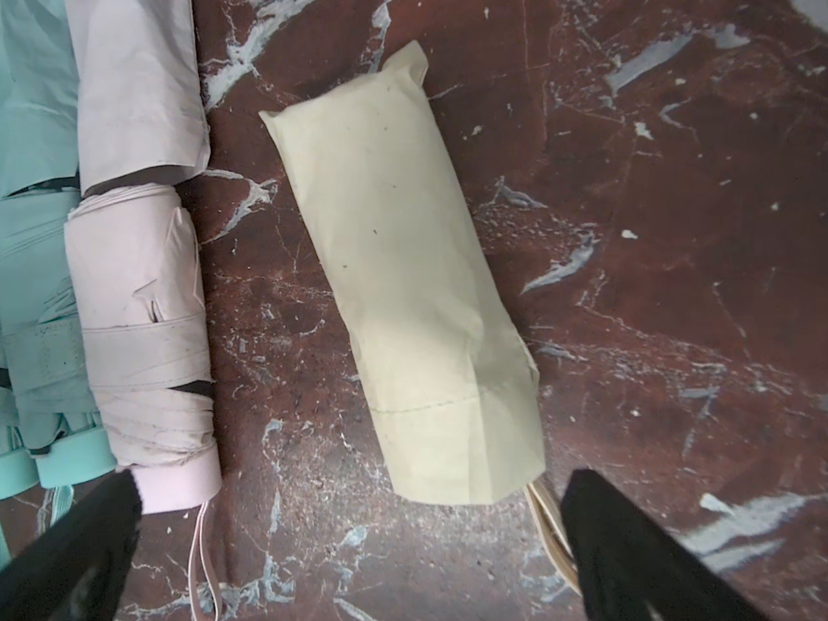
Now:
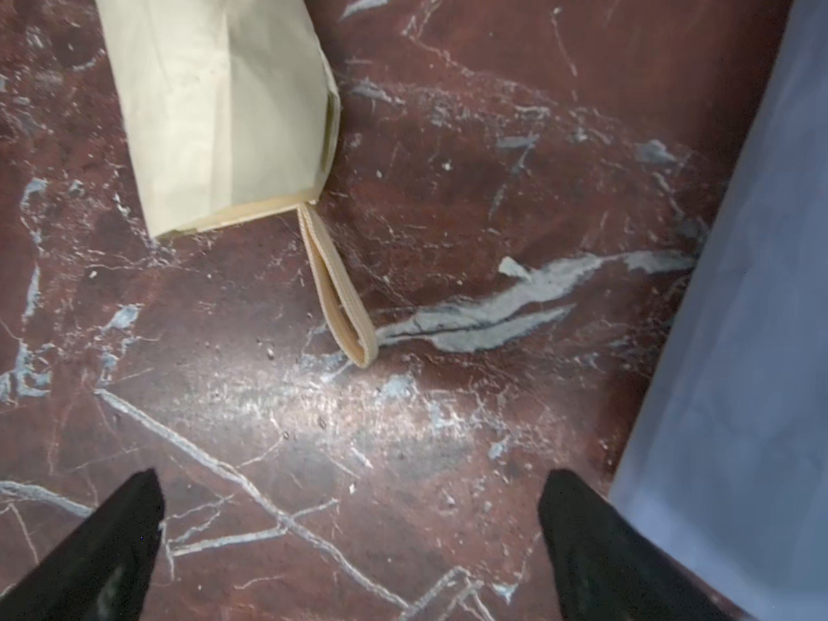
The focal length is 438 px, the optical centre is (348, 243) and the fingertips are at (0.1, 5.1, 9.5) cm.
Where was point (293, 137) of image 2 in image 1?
[522, 430]
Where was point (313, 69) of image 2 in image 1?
[522, 362]
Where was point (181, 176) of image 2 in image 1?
[441, 468]
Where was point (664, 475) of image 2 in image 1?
out of view
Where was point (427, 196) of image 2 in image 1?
[621, 438]
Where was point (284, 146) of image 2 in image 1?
[518, 440]
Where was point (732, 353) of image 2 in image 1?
out of view
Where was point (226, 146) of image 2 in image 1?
[481, 453]
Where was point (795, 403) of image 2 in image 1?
out of view
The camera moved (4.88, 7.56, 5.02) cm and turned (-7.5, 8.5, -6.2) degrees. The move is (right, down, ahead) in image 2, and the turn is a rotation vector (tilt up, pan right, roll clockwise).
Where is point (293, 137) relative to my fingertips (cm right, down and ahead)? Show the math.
Same point in image 1: (522, 430)
Lens distortion: small, but non-square pixels can throw off triangulation
Depth ≈ 12.3 cm
Right of the camera ≈ -1.5 cm
Down from the camera ≈ -2.8 cm
Offset = (right, down, depth) − fingertips = (-1.5, -2.8, 12.3) − (0.1, 5.1, 9.5) = (-1.6, -7.9, 2.8) cm
Between the fingers? no
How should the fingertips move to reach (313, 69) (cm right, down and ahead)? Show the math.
Same point in image 1: (522, 362)
Lens distortion: small, but non-square pixels can throw off triangulation
Depth ≈ 13.4 cm
Right of the camera ≈ -1.1 cm
Down from the camera ≈ -5.0 cm
Offset = (right, down, depth) − fingertips = (-1.1, -5.0, 13.4) − (0.1, 5.1, 9.5) = (-1.2, -10.1, 3.9) cm
Between the fingers? no
